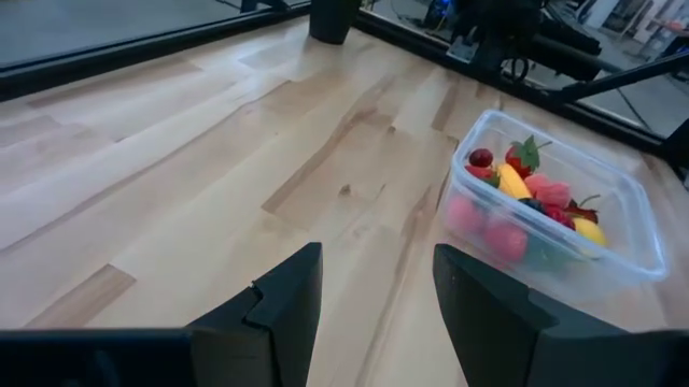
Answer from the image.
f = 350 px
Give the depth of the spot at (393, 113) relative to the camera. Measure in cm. around 38.6 cm
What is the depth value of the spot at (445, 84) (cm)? around 47.1 cm
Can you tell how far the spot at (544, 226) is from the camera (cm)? around 24.7 cm
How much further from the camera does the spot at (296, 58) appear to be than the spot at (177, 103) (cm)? around 11.4 cm
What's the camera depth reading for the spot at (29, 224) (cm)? around 20.6 cm
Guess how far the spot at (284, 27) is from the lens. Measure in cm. around 48.7 cm
